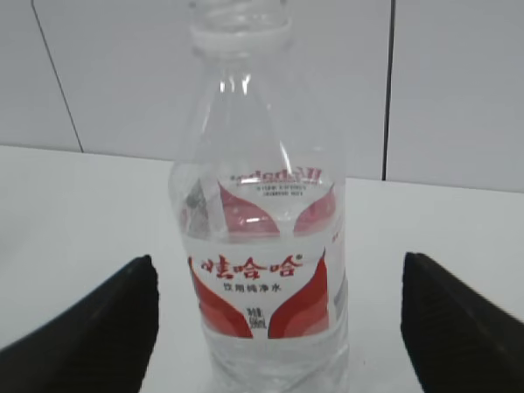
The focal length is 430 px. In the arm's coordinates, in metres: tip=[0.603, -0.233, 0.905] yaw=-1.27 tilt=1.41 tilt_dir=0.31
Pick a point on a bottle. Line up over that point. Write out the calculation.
Bottle: at (263, 263)
Going straight down, the gripper lands: below the picture
Offset right in the picture: about -0.004 m
Offset up in the picture: about 0.021 m
Picture right, in the arm's axes = (cos(yaw), sin(yaw)) = (cos(-1.27), sin(-1.27)) = (0.296, -0.955)
Picture up, in the arm's axes = (-sin(yaw), cos(yaw)) = (0.955, 0.296)
Move = offset right * picture right + offset up * picture up = -0.004 * (0.296, -0.955) + 0.021 * (0.955, 0.296) = (0.019, 0.010) m
Target = tip + move = (0.603, -0.233) + (0.019, 0.010) = (0.622, -0.223) m
Distance to move = sqrt(0.019^2 + 0.010^2) = 0.021 m
Lined up to begin with (within 0.02 m)? 0.021 >= 0.02, so no
